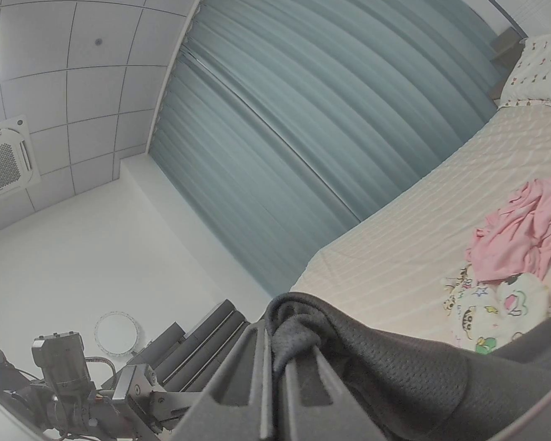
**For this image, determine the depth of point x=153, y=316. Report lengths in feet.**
7.1 ft

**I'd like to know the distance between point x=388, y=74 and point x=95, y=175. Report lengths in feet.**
11.3 ft

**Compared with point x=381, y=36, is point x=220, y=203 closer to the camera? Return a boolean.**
False

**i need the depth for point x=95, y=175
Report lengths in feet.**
7.7 ft

